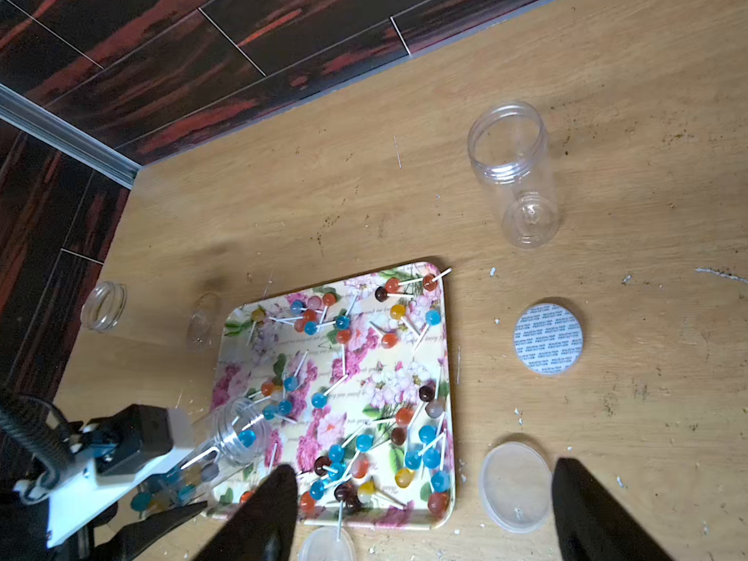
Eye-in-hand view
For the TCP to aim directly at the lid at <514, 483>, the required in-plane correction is 7.1 centimeters right and 15.9 centimeters down.
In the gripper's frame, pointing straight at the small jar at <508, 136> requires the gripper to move up.
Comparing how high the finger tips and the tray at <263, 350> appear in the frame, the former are lower.
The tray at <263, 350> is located 37.1 centimeters from the end effector's fingertips.
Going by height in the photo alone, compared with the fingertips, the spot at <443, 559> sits lower.
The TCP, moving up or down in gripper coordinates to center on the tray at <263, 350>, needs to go 16.7 centimeters down.
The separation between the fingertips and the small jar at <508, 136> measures 21.2 centimeters.
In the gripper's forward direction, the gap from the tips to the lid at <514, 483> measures 11.3 centimeters.
